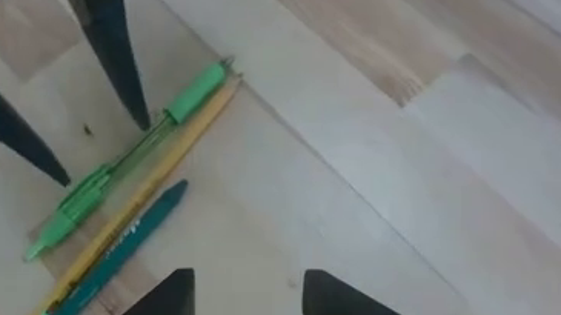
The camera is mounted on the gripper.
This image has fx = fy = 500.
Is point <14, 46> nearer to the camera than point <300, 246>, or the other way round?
point <300, 246>
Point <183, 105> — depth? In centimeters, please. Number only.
24.7
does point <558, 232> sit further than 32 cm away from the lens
No.
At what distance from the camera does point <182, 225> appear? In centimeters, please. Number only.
23.0
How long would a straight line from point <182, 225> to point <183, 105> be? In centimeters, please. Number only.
6.0
